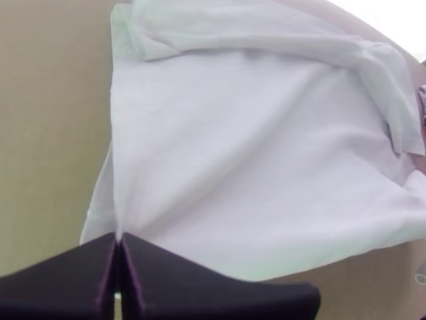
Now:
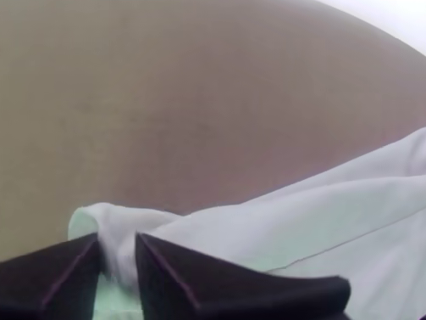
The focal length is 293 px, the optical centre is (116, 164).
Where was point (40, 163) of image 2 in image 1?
[99, 0]
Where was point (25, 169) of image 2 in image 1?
[92, 2]
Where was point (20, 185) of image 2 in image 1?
[88, 6]
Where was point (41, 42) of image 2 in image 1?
out of view
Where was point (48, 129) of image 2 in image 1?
out of view
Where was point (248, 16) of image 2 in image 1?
out of view
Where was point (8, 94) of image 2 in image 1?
out of view
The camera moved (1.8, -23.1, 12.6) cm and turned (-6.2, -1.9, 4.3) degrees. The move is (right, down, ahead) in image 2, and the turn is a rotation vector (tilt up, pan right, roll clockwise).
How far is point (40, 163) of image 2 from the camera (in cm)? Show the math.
In image 1: (99, 0)
Lens distortion: too large to triangulate
Depth by eye: about 17.1 cm
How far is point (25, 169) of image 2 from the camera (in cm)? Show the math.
In image 1: (92, 2)
Lens distortion: too large to triangulate
Depth by eye: about 16.9 cm
